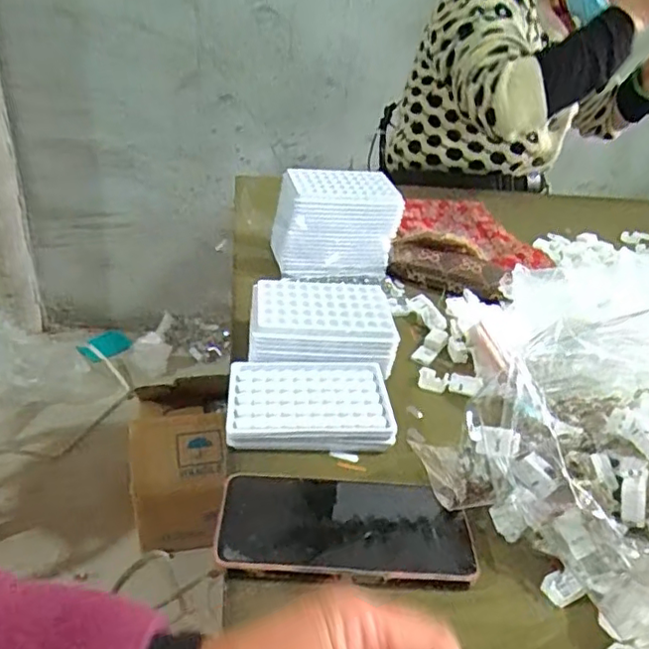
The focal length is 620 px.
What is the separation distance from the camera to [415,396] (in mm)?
551

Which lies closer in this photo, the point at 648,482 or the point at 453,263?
the point at 648,482

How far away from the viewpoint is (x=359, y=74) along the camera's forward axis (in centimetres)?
154.7

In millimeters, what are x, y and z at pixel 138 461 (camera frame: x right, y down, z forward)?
(-350, 259, 1160)

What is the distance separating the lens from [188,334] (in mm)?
1872

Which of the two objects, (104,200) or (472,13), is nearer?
(472,13)

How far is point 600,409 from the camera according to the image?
431 millimetres

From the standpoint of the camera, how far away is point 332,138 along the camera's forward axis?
161.8 centimetres

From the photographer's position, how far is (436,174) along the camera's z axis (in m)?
1.099

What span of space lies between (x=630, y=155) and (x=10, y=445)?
1747 mm

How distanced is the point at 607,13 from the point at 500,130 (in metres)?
0.197

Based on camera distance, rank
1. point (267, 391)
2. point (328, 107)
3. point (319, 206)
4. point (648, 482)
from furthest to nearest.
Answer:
point (328, 107), point (319, 206), point (267, 391), point (648, 482)

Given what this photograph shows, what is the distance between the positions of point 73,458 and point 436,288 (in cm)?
96.4

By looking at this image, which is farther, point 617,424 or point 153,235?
point 153,235

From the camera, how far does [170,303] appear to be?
185.1cm

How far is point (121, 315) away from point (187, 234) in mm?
334

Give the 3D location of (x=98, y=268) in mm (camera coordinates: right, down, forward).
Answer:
(-653, -162, 1783)

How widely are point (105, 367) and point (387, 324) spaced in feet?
4.402

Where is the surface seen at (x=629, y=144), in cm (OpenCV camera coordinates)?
(82.2, -48.5, 166.2)

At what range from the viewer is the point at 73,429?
1537 millimetres

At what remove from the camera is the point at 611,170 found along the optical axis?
5.650ft

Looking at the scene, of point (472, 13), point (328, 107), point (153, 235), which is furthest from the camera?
point (153, 235)

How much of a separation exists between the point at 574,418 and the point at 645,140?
147.7 cm
